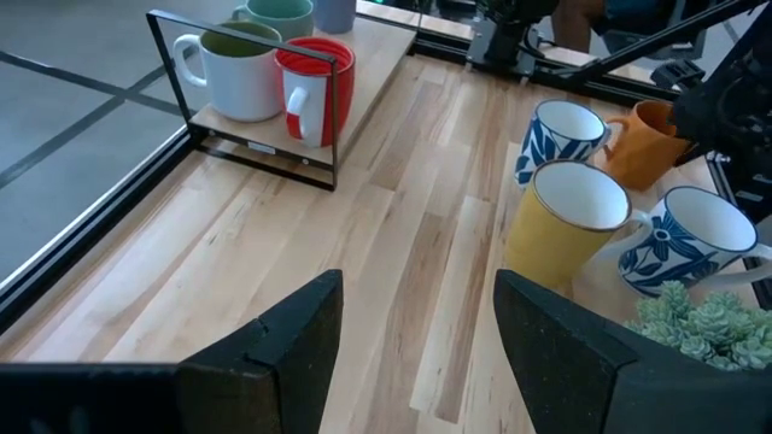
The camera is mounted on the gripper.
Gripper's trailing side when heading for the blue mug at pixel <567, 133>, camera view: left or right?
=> Left
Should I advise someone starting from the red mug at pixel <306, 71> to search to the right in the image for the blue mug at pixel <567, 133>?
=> Yes
